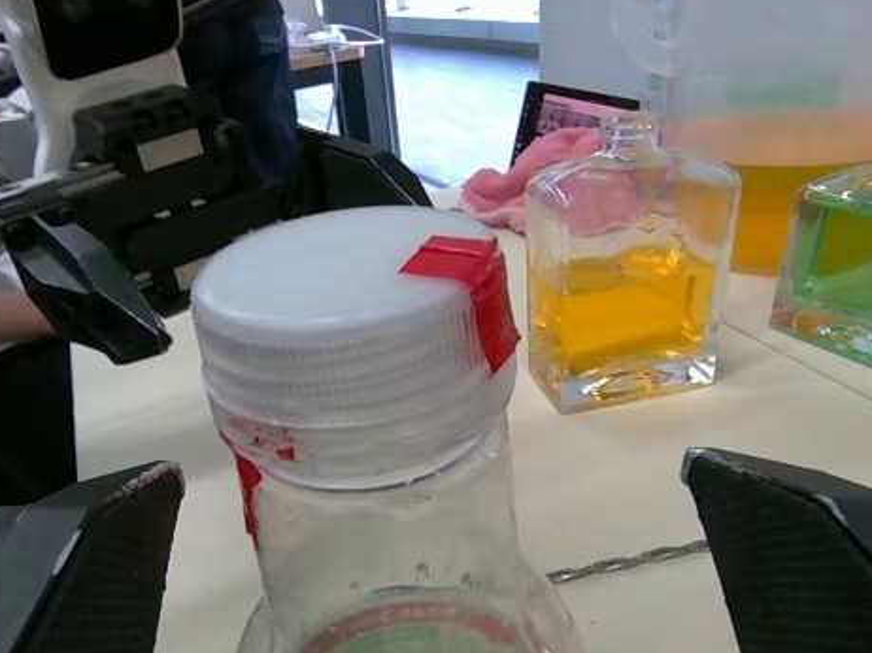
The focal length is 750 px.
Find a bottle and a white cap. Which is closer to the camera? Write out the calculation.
Bottle: pixel (631, 223), depth ≈ 35.5 cm
White cap: pixel (350, 365), depth ≈ 7.4 cm
Compare the depths: 7.4 < 35.5
Closer to the camera: white cap
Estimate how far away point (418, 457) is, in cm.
8.3
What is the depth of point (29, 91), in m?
0.20
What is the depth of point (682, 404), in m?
0.39
